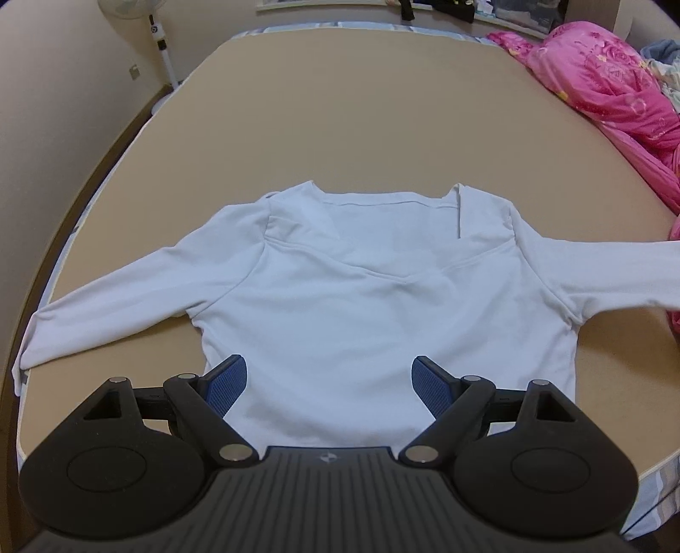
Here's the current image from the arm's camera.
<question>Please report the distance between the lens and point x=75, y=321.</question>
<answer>35.8 cm</answer>
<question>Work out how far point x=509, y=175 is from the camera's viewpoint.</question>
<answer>49.1 cm</answer>
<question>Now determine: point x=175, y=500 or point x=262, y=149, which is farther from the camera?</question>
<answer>point x=262, y=149</answer>
